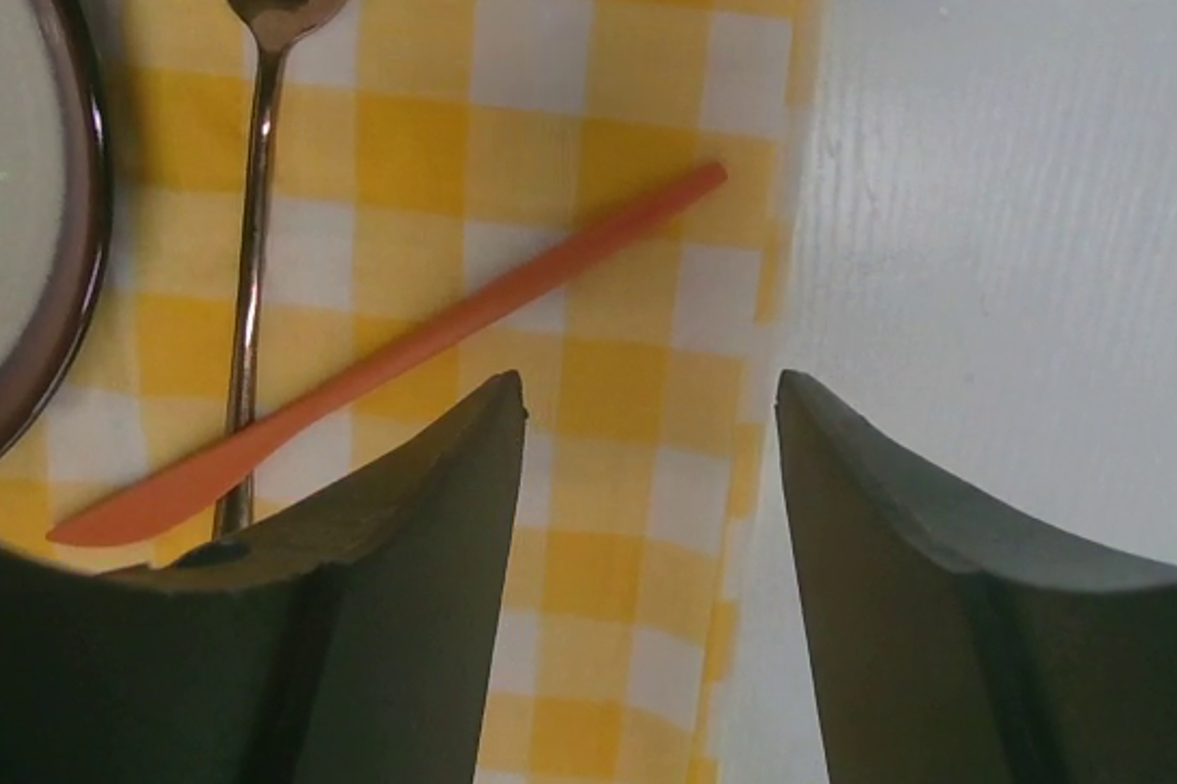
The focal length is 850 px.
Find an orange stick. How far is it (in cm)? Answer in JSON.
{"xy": [147, 508], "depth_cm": 20.7}
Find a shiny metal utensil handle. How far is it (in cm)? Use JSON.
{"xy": [234, 508], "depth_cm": 21.1}
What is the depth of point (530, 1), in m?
0.180
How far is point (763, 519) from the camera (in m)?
0.218
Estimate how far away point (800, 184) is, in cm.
19.5
